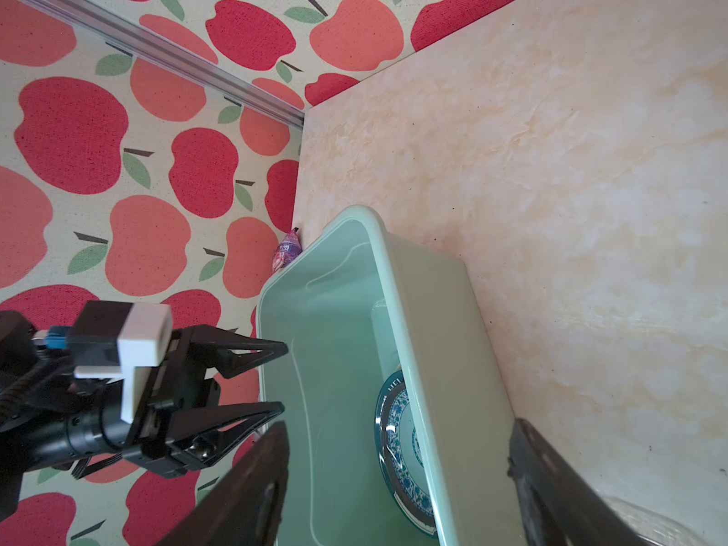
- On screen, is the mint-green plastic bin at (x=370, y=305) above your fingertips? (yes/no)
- Yes.
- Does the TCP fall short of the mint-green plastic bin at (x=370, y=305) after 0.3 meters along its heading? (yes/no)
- Yes.
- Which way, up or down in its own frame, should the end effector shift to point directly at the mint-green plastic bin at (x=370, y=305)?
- Shift down.
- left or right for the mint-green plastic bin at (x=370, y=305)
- Pretty sure it's left.
